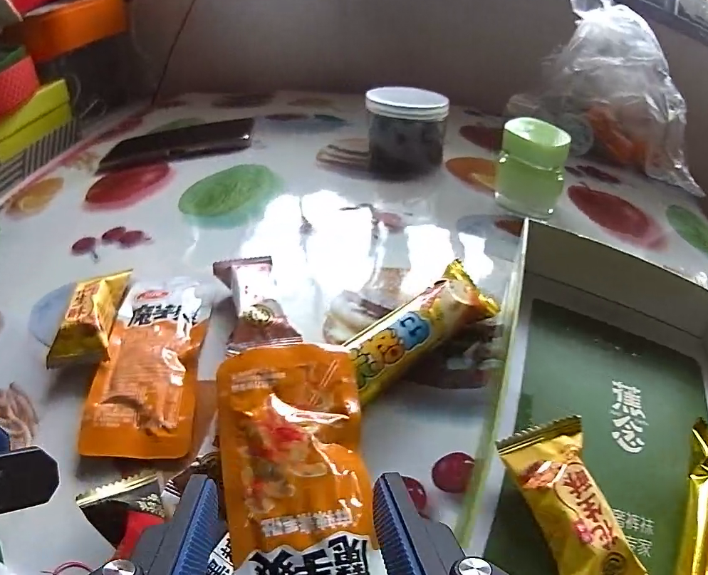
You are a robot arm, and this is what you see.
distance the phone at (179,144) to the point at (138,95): 343 mm
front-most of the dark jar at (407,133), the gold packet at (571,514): the gold packet
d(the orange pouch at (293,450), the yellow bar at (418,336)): 77 mm
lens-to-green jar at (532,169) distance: 295 mm
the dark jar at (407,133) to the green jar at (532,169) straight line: 107 mm
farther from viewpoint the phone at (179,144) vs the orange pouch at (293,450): the phone
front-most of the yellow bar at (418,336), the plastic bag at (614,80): the yellow bar
